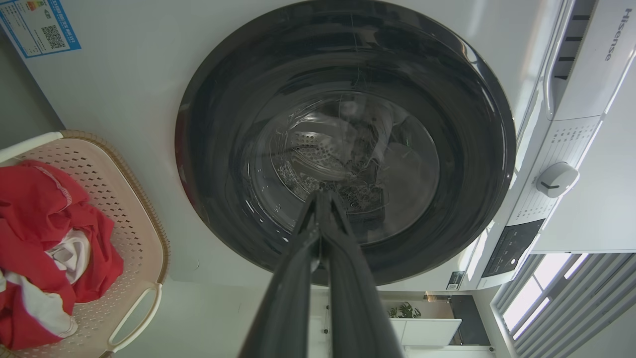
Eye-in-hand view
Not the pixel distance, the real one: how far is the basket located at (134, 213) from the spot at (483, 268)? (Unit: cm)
around 68 cm
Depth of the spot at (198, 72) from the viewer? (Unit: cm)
around 29 cm
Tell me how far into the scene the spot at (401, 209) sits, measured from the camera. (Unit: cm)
around 42 cm
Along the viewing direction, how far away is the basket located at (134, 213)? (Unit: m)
around 0.41 m
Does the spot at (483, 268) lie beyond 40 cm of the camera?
yes
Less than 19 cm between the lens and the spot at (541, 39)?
no
